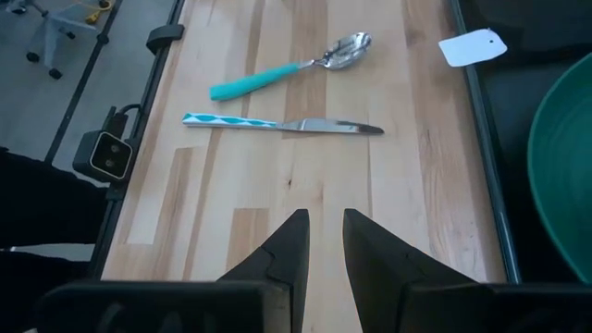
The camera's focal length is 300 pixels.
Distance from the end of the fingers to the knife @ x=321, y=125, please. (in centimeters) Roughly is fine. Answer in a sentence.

Measured from the fingertips, the knife @ x=321, y=125 is 21 centimeters away.

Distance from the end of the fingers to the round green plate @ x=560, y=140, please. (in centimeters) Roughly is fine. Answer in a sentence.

Measured from the fingertips, the round green plate @ x=560, y=140 is 23 centimeters away.

